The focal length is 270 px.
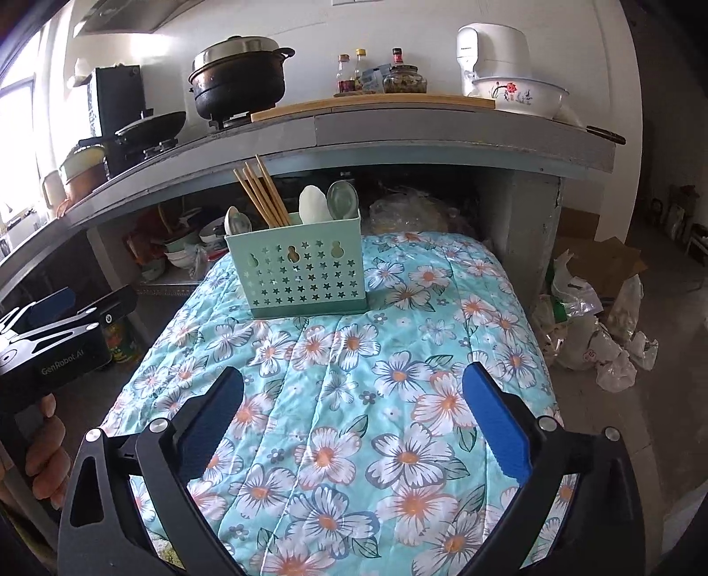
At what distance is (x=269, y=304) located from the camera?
15.52 inches

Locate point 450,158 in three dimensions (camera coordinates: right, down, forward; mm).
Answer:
(183, -247, 435)

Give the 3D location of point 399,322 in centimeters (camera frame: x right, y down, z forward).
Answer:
(6.4, 3.9, 35.8)

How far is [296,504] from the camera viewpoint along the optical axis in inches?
7.28

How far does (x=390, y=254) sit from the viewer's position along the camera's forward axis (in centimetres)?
50.8

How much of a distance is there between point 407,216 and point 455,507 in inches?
22.30

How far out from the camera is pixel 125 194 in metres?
0.52

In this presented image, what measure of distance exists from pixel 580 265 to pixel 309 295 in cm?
78.1

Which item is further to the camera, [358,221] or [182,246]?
[182,246]

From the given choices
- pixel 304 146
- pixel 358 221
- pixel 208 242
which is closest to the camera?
pixel 358 221

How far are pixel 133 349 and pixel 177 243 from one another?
1.936 ft

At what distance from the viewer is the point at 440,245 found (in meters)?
0.52

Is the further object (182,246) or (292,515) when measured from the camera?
(182,246)

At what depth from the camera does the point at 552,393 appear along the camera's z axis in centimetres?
24.3

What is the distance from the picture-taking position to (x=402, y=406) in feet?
0.85

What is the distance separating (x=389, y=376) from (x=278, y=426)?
0.438 feet

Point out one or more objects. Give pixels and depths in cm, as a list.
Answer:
- utensil holder [305, 270]: 36.4 cm

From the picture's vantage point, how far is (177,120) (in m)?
0.68
